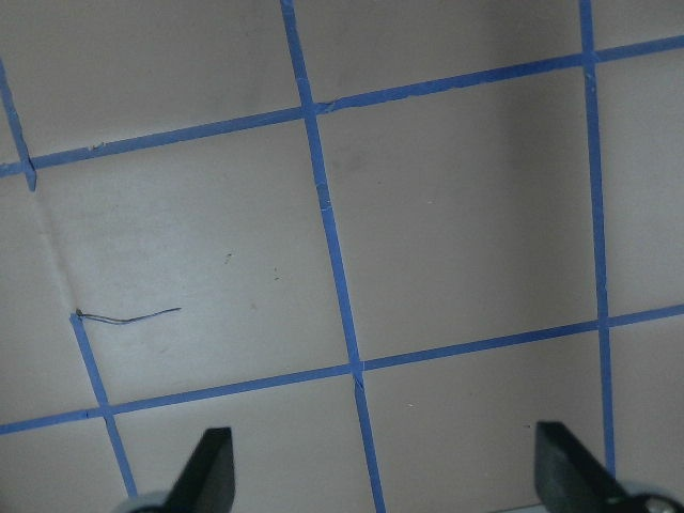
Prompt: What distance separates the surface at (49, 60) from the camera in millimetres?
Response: 407 mm

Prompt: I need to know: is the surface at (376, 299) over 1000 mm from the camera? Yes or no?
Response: no

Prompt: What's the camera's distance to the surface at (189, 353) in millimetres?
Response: 473 mm

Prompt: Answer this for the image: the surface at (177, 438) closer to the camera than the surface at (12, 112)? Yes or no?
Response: no

